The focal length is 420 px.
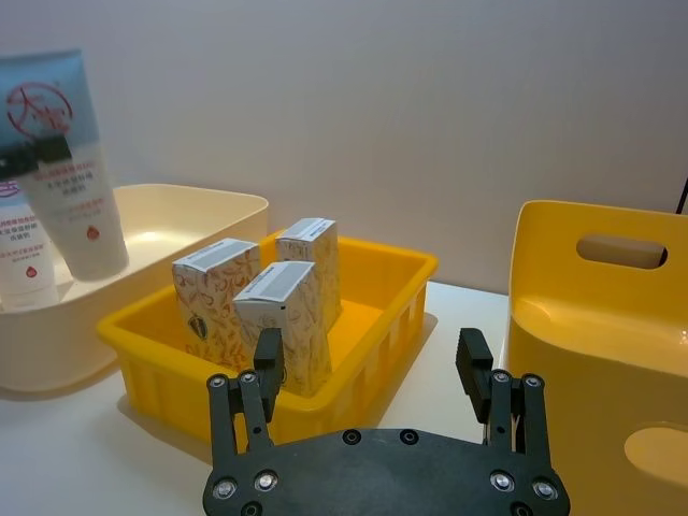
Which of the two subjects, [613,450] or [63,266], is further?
[63,266]

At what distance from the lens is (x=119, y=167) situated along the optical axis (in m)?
0.669

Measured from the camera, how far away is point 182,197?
2.008 feet

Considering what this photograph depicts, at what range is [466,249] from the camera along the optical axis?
497 millimetres

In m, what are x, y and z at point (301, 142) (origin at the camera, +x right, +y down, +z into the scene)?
(-0.055, -0.144, 0.528)

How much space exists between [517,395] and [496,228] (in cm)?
35.8

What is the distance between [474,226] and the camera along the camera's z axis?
0.483m

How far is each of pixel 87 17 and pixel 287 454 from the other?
0.702 m

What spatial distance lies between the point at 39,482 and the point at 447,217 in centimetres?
42.7

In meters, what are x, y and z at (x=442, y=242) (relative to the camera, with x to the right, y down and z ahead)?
(0.115, -0.019, 0.504)

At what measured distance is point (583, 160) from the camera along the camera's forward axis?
41.9cm

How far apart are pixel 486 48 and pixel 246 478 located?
43.7cm

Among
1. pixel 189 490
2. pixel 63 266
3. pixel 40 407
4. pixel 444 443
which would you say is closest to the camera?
pixel 444 443

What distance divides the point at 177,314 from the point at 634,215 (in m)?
0.432

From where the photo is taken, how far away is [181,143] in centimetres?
60.3

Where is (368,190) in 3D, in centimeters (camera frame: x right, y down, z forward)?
(2.7, -8.2, 51.7)

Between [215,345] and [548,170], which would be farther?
[548,170]

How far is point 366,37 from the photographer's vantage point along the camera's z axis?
45.3cm

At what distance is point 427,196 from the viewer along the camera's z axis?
1.611 ft

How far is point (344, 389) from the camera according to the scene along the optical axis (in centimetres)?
23.9

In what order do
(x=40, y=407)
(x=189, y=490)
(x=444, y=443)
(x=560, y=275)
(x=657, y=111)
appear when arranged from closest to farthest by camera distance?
(x=444, y=443) → (x=189, y=490) → (x=40, y=407) → (x=657, y=111) → (x=560, y=275)

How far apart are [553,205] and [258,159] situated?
14.26 inches

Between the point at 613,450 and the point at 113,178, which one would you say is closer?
the point at 613,450
